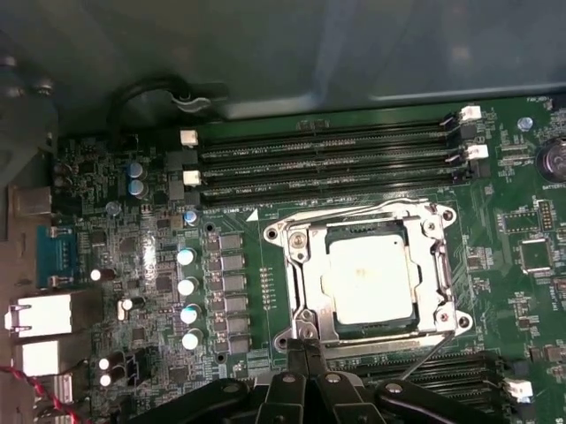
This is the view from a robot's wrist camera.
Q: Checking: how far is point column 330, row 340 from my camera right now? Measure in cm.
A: 17
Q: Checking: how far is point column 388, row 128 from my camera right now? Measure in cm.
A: 19
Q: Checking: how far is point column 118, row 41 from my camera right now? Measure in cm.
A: 12
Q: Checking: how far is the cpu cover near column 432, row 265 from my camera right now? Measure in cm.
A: 18
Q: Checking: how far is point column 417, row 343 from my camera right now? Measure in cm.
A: 18
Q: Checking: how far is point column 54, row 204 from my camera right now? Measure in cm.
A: 16
